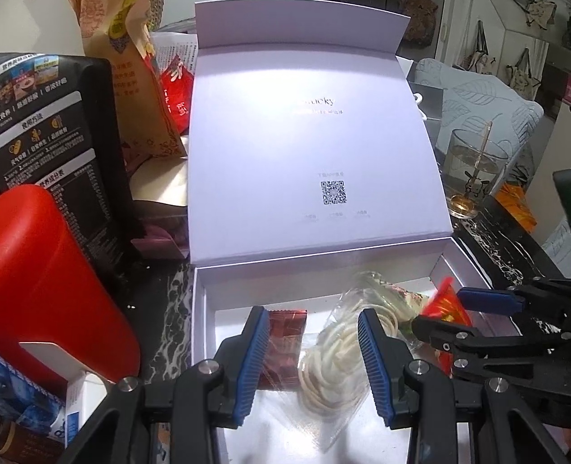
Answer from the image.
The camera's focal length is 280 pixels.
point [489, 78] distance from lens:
50.9 cm
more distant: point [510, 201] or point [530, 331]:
Point [510, 201]
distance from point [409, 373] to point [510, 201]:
155.6 cm
